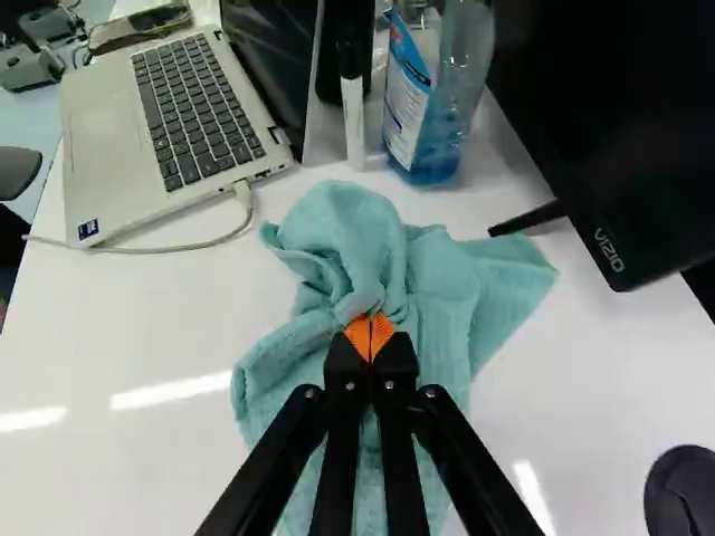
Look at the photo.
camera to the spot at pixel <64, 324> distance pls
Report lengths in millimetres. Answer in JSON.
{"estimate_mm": 217}
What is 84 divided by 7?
84 divided by 7 is 12.
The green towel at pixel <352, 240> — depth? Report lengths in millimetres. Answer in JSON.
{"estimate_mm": 158}
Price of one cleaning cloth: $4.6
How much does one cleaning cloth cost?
$4.6
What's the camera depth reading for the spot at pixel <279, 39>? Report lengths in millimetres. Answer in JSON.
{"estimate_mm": 240}
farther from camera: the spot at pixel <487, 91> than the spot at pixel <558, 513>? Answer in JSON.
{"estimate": true}
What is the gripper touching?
A teal cloth
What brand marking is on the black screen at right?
The marking reads VIZIO.
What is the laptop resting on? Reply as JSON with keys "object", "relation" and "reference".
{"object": "laptop", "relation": "on", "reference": "white table"}
